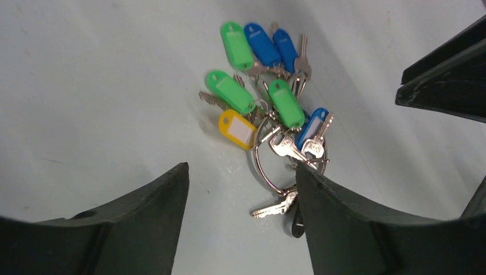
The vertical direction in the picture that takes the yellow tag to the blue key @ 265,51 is up.
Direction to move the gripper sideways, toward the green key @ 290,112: right.
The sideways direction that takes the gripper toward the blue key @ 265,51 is right.
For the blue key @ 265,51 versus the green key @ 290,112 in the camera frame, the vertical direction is up.
